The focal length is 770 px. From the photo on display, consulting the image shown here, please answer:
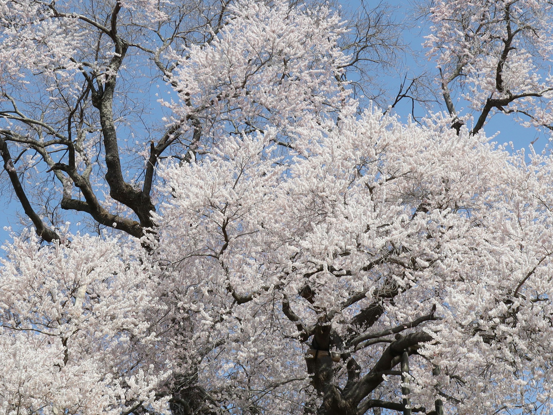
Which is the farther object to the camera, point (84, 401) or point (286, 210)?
point (286, 210)

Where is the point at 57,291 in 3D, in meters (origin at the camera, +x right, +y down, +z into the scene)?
(-2.95, 1.13, 10.40)

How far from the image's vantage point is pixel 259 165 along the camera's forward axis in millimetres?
10807

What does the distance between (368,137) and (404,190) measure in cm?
94

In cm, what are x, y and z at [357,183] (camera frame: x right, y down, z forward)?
(112, -32, 1058)

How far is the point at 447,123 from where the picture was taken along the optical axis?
12539 millimetres

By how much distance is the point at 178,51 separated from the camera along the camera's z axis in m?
16.4

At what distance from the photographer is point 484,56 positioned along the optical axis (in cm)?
1559

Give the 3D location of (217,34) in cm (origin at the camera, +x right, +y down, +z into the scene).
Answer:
(-118, -347, 1546)

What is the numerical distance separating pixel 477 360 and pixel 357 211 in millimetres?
2580

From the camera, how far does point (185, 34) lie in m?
16.4

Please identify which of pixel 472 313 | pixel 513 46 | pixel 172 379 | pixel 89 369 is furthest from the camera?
pixel 513 46

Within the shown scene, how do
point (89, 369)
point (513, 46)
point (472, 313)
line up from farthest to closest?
point (513, 46) → point (89, 369) → point (472, 313)

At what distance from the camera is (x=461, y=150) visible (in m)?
11.3

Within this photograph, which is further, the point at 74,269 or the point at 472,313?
the point at 74,269

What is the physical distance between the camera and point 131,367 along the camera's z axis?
1167cm

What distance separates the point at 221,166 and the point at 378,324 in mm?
4248

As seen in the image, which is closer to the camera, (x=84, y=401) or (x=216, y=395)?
(x=84, y=401)

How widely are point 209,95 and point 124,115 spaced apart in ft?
11.1

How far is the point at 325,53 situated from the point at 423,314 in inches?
240

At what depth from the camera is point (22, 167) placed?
50.8ft

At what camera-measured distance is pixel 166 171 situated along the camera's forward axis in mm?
11324

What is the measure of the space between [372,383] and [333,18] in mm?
7324
